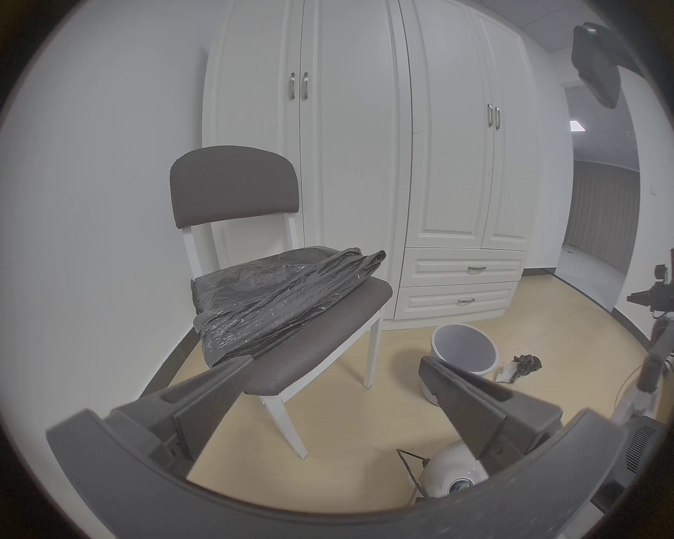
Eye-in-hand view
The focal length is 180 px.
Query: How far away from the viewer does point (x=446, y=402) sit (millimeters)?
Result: 65 millimeters
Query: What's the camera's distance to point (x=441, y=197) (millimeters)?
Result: 623 millimeters
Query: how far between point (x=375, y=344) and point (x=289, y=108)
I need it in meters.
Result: 0.829 meters
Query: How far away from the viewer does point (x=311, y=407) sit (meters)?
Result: 0.536 meters
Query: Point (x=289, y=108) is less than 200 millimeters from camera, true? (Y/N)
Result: N
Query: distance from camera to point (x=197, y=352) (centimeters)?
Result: 72.7 centimeters
